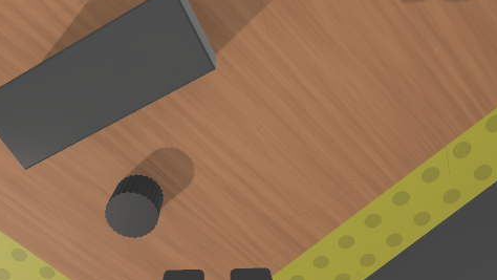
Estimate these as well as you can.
Operator: Estimate how far from the lens the block at (100, 79) is. [mm] Tell me briefly.
Robot: It's about 125 millimeters away.
Operator: Report the depth value at the surface at (266, 210). [mm] Tell me briefly.
Robot: That's 199 millimeters.
Operator: Using depth, how far is the block at (100, 79) from the cap at (134, 207), in mm? Tell me briefly.
Robot: The distance is about 71 millimeters.
Operator: Which is more close to camera, the cap at (134, 207) or the surface at (339, 184)? Tell me briefly.
Robot: The cap at (134, 207) is the nearer one.
Operator: The surface at (250, 118) and the surface at (247, 95): distance, in mm? Tell me briefly.
Robot: That's roughly 12 millimeters.
Operator: dist the surface at (266, 210) to the surface at (166, 157), in mm? Tell me briefly.
Robot: I'd say 63 millimeters.
